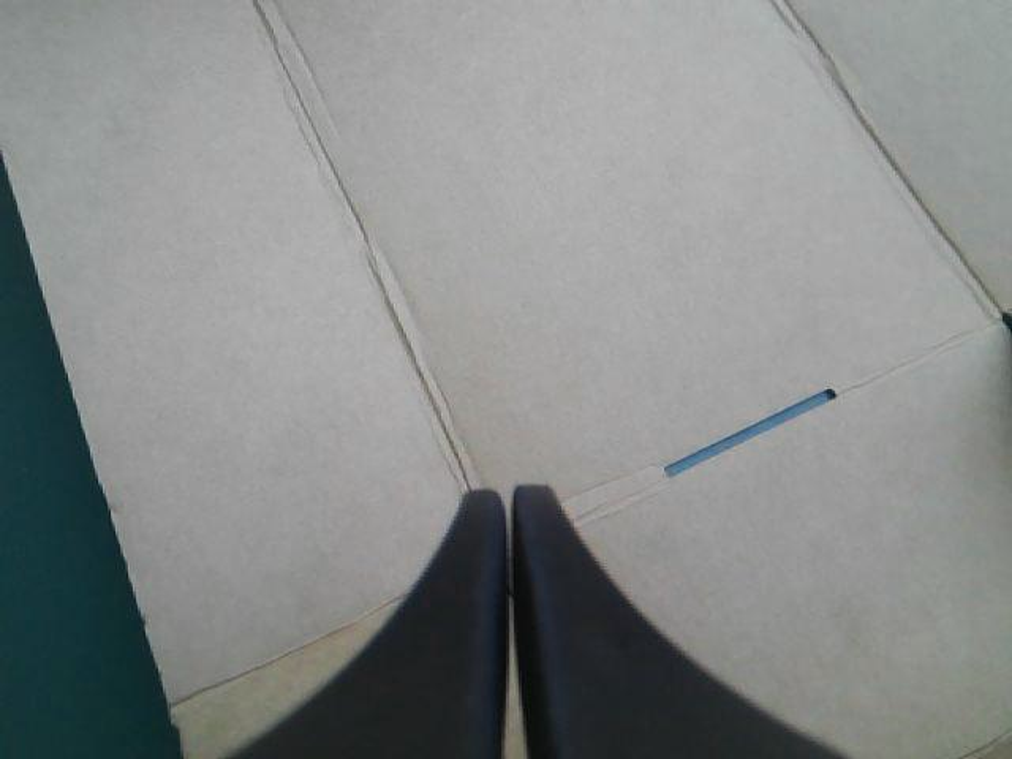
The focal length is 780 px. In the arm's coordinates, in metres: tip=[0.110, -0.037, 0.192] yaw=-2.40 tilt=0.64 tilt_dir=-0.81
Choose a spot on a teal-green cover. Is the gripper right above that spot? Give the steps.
Teal-green cover: pixel (83, 694)
Where the gripper would land: (516, 555)
Offset right in the image ≈ -0.134 m
Offset up in the image ≈ -0.036 m
Image right, in the arm's axes = (cos(yaw), sin(yaw)) = (cos(-2.40), sin(-2.40)) = (-0.737, -0.675)
Image up, in the arm's axes = (-sin(yaw), cos(yaw)) = (0.675, -0.737)
Move = offset right · image right + offset up · image up = -0.134 · (-0.737, -0.675) + (-0.036) · (0.675, -0.737) = (0.074, 0.117) m
Goal = tip + move = (0.110, -0.037) + (0.074, 0.117) = (0.184, 0.080) m
Distance to move = √(0.074² + 0.117²) = 0.138 m
Lined up (within 0.02 m)? 0.138 ≥ 0.02, so no
